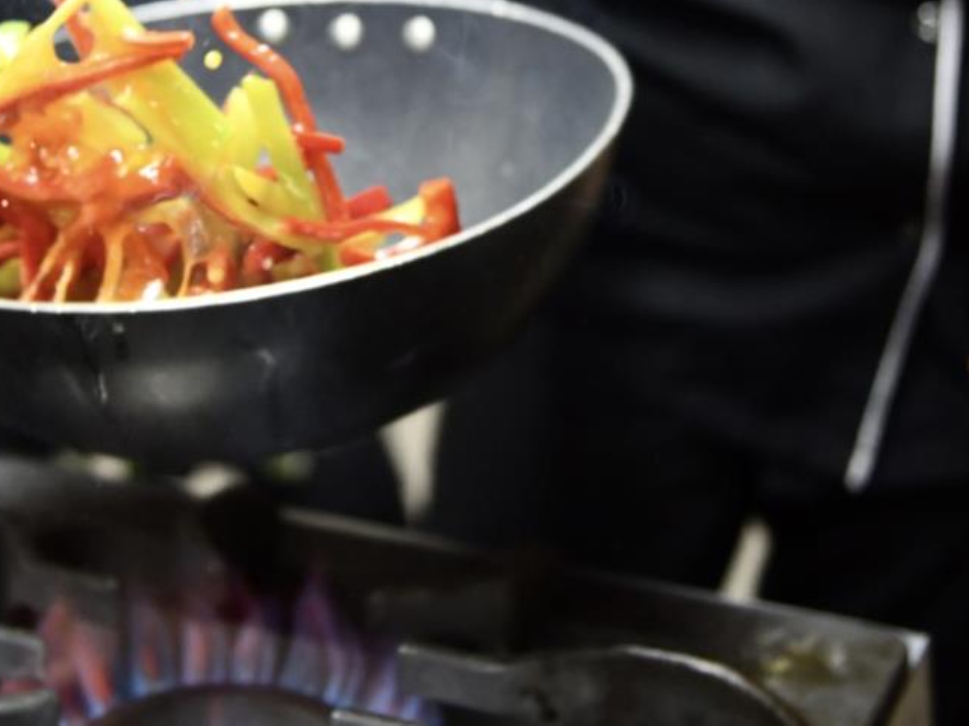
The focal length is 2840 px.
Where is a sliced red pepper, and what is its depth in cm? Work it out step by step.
Pixel: (288, 99)
Edges: (229, 6), (345, 215)
Size in pixels = √((345 - 229)² + (215 - 6)²) = 239 px
Physical size ≈ 8.7 cm
Depth = focal length · physical size / size in pixels = 2840 · 8.7 / 239 = 103.4 cm
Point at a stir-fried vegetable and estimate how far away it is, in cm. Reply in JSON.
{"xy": [132, 167], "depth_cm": 99.2}
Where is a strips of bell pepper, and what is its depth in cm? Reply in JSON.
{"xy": [90, 74], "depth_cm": 97.5}
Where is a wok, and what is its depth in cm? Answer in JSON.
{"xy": [321, 325], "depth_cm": 95.1}
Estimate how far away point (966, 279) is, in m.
1.38
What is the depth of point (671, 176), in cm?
138.6
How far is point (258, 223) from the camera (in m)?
1.00
